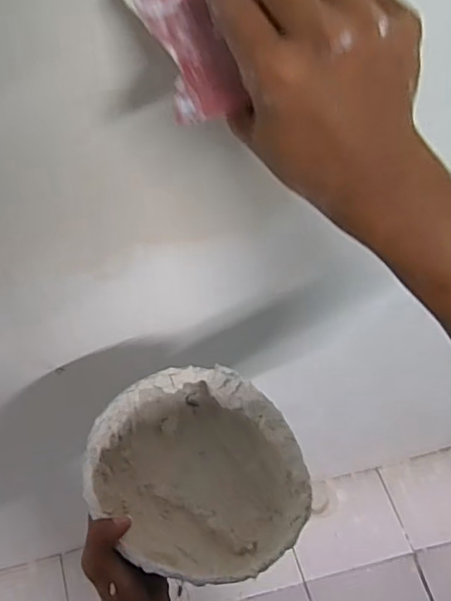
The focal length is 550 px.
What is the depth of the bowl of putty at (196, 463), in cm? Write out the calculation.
Opposite edges: (84, 475), (310, 475)
Actual span ~ 20.8 cm
Span in pixels = 310 - 84 = 226 px
Distance = focal length * actual span / span in pixels = 550 * 20.8 / 226 = 50.6 cm
